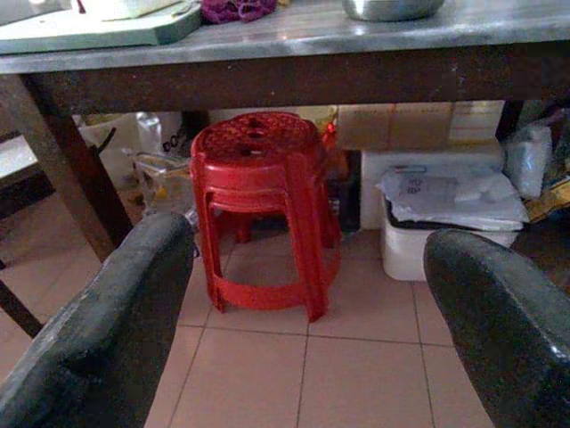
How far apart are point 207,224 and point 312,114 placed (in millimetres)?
469

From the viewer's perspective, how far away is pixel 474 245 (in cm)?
8.2

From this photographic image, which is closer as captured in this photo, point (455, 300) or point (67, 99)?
point (455, 300)

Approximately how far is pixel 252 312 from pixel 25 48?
77.4 cm

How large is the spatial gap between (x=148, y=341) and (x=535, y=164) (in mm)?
1082

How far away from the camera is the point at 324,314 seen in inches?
38.79

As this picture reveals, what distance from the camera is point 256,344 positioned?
0.94m

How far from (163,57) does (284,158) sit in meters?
0.32

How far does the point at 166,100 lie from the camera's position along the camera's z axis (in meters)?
0.54

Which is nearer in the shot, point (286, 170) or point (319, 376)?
point (286, 170)

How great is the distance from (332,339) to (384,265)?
10.67 inches

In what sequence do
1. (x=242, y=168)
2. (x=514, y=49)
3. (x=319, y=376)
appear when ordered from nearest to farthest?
(x=514, y=49) → (x=242, y=168) → (x=319, y=376)

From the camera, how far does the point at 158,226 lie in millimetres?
86

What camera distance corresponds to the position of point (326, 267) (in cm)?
99.3

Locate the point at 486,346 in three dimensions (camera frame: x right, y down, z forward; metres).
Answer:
(0.041, 0.028, 0.073)

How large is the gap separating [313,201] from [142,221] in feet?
2.31

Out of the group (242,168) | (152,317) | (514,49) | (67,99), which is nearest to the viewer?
(152,317)

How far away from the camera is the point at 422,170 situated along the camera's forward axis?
3.247 feet

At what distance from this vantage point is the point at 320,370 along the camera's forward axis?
0.87m

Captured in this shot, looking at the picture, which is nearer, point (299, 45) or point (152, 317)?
point (152, 317)

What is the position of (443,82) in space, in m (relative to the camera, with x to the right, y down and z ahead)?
(0.205, -0.170, 0.465)

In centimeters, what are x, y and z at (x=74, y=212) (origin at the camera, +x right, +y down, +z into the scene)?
(-45.0, 0.0, 75.6)

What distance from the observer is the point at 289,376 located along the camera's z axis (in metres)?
0.86
